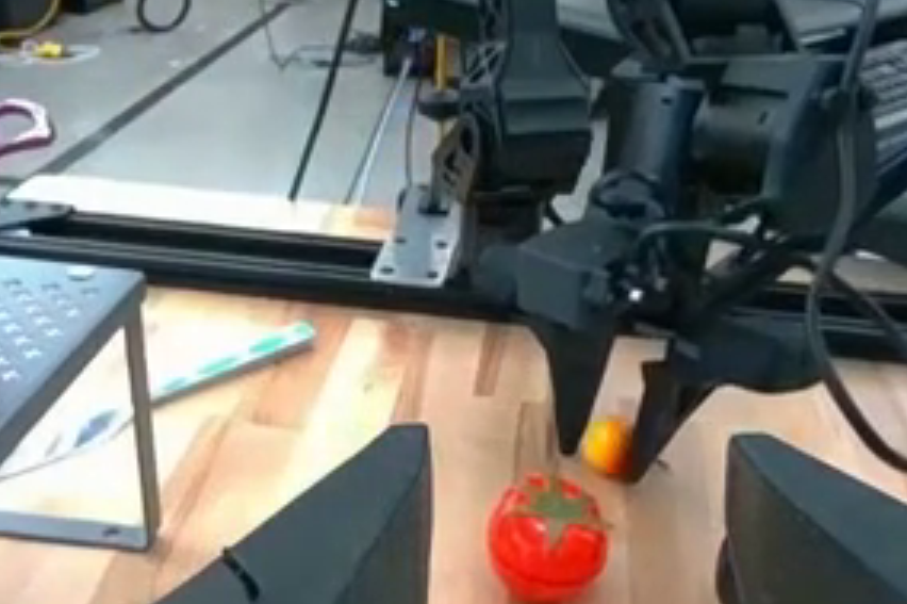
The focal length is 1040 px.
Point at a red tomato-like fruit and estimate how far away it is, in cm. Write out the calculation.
Pixel: (547, 532)
Edge pixels: (503, 496), (589, 582)
Size in pixels = sqrt((589 - 503)^2 + (582 - 496)^2) = 122 px
Actual size ≈ 5.1 cm
Depth = focal length * actual size / size in pixels = 1040 * 5.1 / 122 = 43.5 cm
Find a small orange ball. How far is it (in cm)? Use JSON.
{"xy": [602, 452], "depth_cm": 55.0}
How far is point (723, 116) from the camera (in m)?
0.46
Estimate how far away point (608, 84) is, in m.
0.53
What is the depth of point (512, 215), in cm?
67.9
